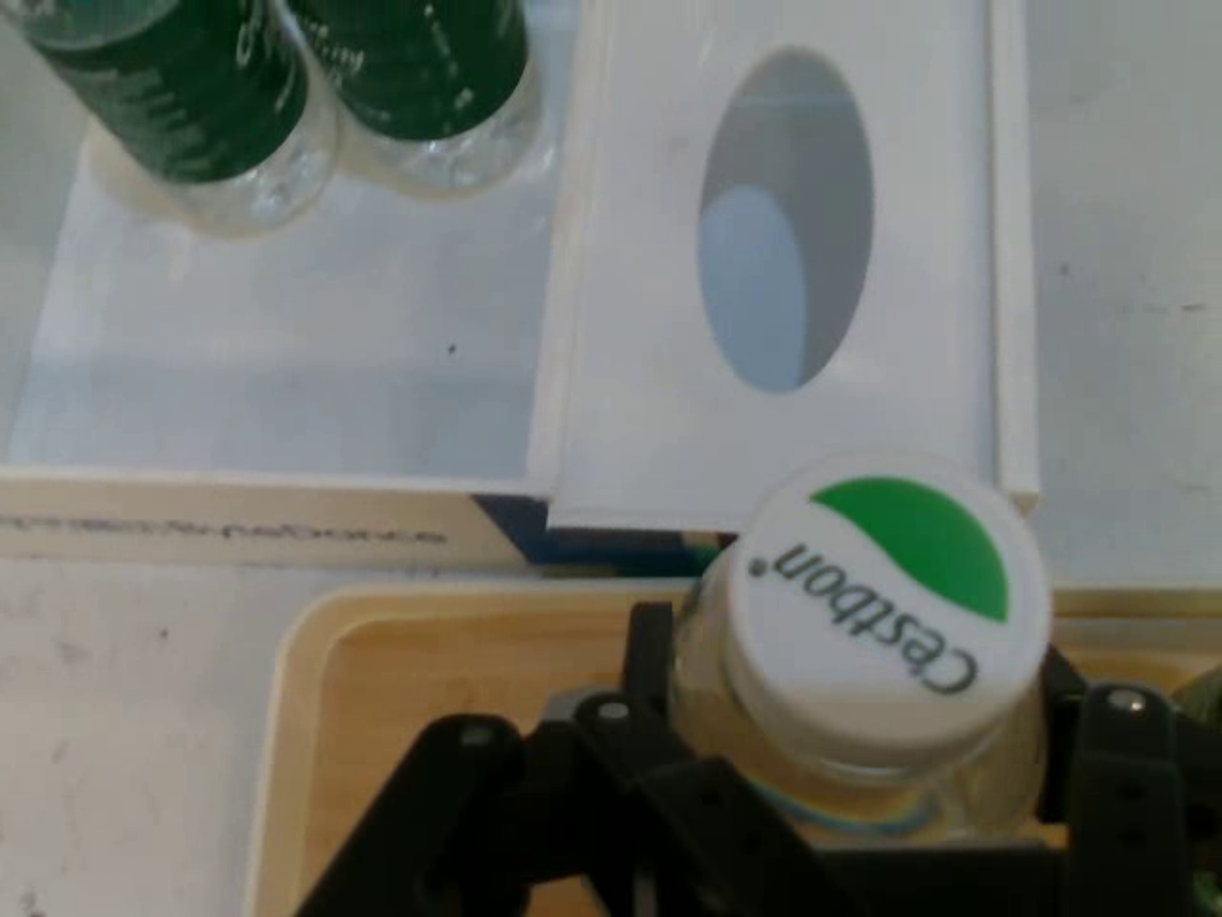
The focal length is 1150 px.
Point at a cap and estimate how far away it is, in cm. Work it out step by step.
Pixel: (892, 600)
Endpoints: (730, 611), (1051, 611)
Size in the image = 1051 - 730 = 321 px
True size ~ 3.6 cm
Depth = focal length * true size / size in the image = 1150 * 3.6 / 321 = 12.9 cm
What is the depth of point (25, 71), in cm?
37.3
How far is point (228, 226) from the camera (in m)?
0.370
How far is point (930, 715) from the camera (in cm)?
12.7
